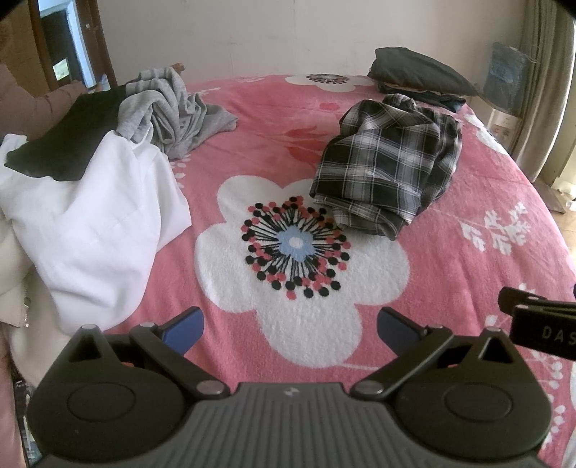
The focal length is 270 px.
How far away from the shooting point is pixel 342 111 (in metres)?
0.532

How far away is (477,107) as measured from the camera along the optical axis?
118.7 centimetres

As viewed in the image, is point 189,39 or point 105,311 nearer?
point 105,311

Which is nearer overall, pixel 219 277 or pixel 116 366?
pixel 116 366

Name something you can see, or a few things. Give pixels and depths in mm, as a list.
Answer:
- pink flowered bed (449, 252): 287 mm
- bunched white garment (97, 223): 223 mm
- rumpled grey garment (172, 111): 361 mm
- black-and-white plaid shirt (387, 162): 317 mm

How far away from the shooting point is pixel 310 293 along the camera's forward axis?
0.888ft

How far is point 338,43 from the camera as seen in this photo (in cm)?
115.9

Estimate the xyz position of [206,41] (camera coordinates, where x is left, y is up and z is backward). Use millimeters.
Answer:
(484, 1198, -1187)

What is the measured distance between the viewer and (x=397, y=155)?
0.323 meters

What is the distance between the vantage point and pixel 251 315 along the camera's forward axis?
0.843ft

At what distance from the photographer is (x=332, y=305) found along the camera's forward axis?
10.27 inches

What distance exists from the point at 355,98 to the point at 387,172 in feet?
1.289

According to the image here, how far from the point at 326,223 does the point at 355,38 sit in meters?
1.403

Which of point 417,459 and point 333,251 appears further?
point 333,251

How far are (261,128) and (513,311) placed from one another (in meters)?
0.500

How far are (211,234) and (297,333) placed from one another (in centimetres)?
16.0

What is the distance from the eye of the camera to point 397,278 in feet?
0.900

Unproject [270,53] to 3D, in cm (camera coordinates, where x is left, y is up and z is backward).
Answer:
(10.6, 109.7, -124.5)
